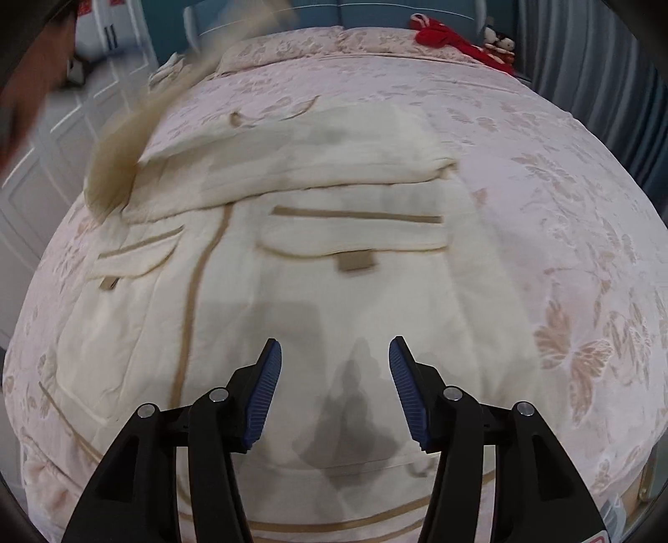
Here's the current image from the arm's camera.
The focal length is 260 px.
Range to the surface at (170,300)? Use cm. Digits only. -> 19.2
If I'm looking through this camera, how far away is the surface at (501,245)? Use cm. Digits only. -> 22.0
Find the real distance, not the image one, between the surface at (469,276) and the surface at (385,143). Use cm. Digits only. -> 20.5
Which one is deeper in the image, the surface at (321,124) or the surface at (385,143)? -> surface at (321,124)
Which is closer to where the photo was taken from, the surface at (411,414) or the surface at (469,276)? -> surface at (411,414)
